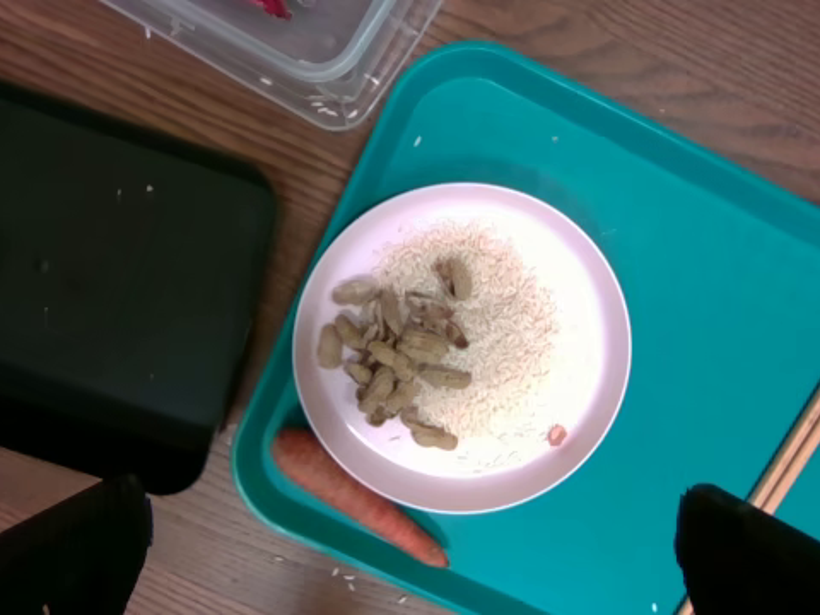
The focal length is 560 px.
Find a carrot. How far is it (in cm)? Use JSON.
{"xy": [301, 458], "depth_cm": 31.2}
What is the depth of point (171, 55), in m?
0.306
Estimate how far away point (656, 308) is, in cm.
32.1
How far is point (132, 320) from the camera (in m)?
0.323
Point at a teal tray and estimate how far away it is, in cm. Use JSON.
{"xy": [752, 275], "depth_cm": 31.8}
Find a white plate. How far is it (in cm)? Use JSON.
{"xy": [410, 472], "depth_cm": 33.1}
